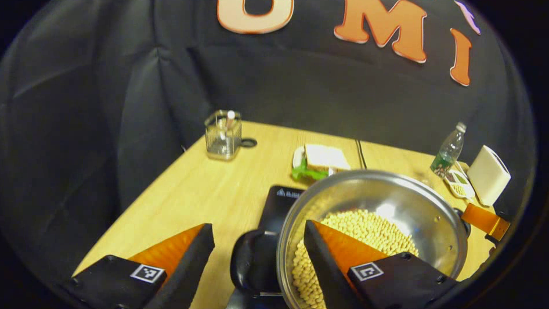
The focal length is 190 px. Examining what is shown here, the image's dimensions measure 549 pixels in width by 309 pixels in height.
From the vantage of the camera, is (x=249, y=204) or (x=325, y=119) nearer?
(x=249, y=204)

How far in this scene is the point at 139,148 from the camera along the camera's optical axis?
583mm

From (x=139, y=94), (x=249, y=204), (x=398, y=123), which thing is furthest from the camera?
(x=398, y=123)

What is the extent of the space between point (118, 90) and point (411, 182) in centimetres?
84.0

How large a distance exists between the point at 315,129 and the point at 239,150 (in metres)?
0.353

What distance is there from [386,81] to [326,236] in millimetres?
666

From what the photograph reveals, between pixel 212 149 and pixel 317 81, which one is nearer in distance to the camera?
pixel 212 149

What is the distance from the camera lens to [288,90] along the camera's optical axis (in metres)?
0.647

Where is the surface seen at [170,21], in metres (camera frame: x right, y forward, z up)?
(-0.381, 0.451, 0.583)

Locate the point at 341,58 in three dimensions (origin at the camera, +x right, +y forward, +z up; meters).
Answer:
(0.240, 0.529, 0.364)

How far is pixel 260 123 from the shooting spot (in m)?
0.754

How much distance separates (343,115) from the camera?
65.8cm

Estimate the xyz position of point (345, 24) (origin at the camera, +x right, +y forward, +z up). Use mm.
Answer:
(256, 441, 482)

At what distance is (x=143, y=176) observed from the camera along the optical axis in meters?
0.624

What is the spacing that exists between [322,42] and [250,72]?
0.292 m

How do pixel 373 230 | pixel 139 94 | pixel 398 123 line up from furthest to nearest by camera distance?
pixel 398 123
pixel 139 94
pixel 373 230

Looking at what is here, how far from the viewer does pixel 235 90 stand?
68.5cm

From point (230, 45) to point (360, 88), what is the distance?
50.5 centimetres

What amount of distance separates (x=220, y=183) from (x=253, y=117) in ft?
1.447

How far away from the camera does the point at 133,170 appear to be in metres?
0.579

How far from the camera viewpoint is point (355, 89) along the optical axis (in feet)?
1.926

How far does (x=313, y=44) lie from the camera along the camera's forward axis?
20.34 inches

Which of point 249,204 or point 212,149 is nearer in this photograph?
point 249,204
